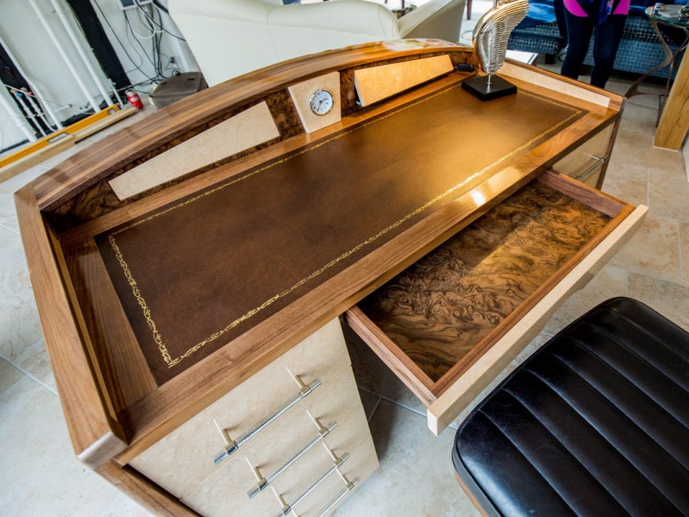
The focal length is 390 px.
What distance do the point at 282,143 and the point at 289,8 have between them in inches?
61.0

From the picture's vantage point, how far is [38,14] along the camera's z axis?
108 inches

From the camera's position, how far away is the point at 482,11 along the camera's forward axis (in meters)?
4.85

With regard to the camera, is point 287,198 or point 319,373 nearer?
point 319,373

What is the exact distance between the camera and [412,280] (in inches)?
31.7

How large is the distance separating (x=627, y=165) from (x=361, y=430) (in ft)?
6.89

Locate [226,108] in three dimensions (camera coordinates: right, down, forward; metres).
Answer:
(-0.27, -0.35, 0.92)

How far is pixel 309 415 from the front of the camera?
2.46 ft

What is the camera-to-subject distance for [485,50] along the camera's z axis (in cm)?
111

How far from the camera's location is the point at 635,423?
672mm

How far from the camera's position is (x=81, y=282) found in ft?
2.31

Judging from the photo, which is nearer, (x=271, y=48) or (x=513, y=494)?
(x=513, y=494)

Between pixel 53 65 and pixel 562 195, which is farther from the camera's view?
pixel 53 65

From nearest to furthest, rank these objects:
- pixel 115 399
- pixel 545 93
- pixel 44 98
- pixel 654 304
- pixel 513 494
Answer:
pixel 115 399 → pixel 513 494 → pixel 545 93 → pixel 654 304 → pixel 44 98

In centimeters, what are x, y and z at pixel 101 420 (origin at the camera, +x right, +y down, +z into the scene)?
(-28, 19, 46)

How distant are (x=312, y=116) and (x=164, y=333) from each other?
2.25 feet

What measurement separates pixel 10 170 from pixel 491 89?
3.17 meters

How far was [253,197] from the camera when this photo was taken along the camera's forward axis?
0.87 metres

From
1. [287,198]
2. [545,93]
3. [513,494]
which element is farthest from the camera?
[545,93]

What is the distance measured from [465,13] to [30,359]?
520 cm

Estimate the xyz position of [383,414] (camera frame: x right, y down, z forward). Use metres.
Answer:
(0.13, 0.50, 1.26)

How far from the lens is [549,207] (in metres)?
0.92

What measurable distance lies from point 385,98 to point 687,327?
4.33ft
